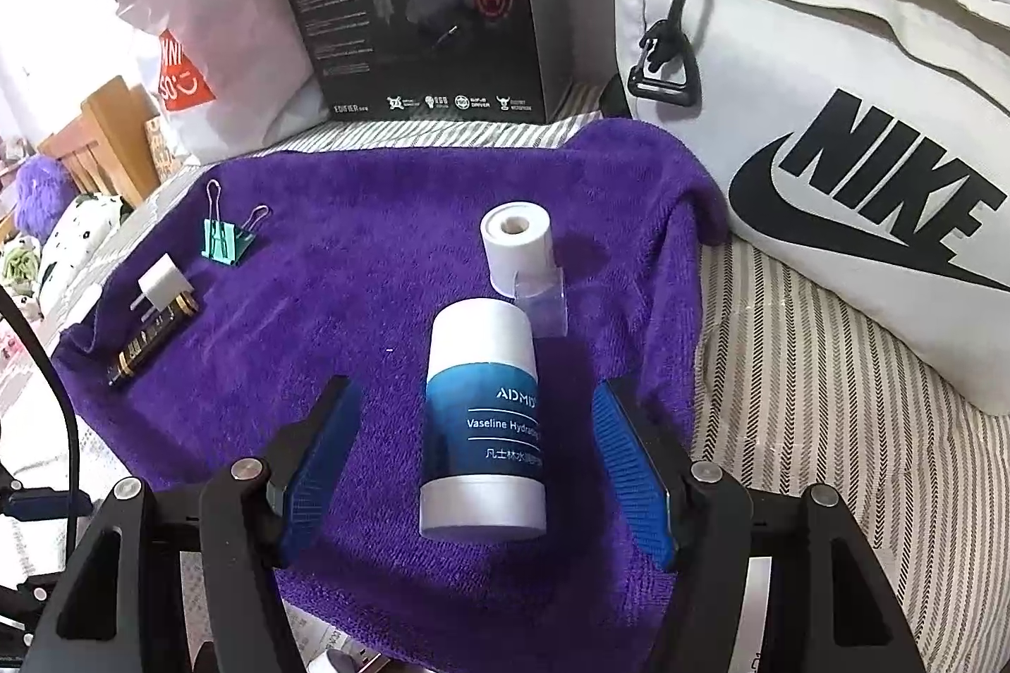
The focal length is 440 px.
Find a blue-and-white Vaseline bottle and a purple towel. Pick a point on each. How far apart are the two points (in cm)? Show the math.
Blue-and-white Vaseline bottle: pixel (483, 428), depth ~ 11.2 cm
Purple towel: pixel (341, 287), depth ~ 21.4 cm
Gap in the image plane ~ 7.9 cm
Depth gap = 21.4 - 11.2 = 10.2 cm
Distance = sqrt(gap in the image plane**2 + depth gap**2) = sqrt(7.9**2 + 10.2**2) = 12.9 cm
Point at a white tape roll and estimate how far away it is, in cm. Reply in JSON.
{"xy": [517, 244], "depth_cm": 16.8}
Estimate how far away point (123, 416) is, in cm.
17.0
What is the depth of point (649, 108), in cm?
18.7
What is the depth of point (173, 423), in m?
0.170
